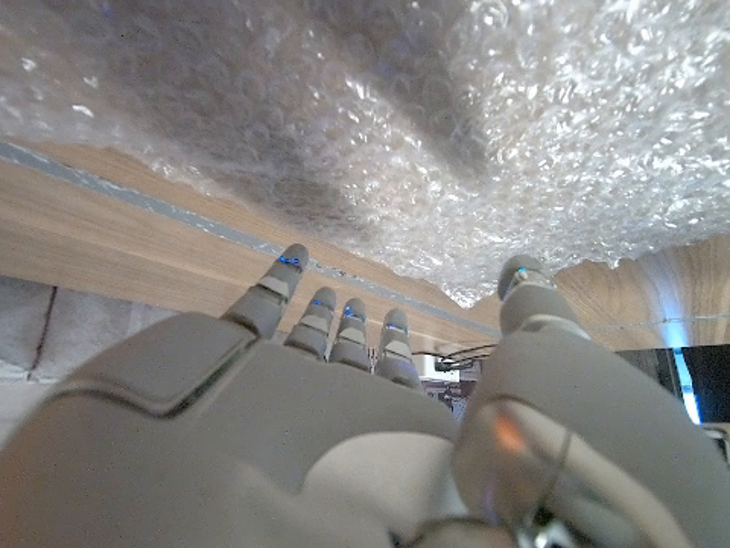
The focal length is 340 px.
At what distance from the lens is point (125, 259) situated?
28.5 cm

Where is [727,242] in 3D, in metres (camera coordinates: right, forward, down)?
(0.236, 0.219, -0.018)

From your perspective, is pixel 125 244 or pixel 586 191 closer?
pixel 586 191

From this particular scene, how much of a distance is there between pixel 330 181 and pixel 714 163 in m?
0.171

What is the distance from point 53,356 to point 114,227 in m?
0.225

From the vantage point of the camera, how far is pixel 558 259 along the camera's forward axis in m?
0.243

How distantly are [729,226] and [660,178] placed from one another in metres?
0.076

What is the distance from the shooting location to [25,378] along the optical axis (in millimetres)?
336

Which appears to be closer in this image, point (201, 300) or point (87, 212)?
point (87, 212)

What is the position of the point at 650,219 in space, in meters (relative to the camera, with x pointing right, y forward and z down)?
(0.160, 0.189, -0.028)

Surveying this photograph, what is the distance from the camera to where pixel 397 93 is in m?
0.124

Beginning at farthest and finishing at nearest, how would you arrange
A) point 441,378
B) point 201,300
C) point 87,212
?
point 441,378 → point 201,300 → point 87,212

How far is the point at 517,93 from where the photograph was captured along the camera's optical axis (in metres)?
0.121

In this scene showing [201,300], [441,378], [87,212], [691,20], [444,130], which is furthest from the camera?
[441,378]

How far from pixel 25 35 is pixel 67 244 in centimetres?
19.9

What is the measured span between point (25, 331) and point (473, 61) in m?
0.463

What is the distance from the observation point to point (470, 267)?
26.5 centimetres

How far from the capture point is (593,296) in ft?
1.077

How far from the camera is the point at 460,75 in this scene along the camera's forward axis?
0.116 m

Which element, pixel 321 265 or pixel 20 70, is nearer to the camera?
pixel 20 70

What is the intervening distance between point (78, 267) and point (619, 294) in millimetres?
503

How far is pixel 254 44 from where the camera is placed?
11.0 cm

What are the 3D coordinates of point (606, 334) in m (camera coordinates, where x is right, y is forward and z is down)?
(0.343, 0.476, 0.080)
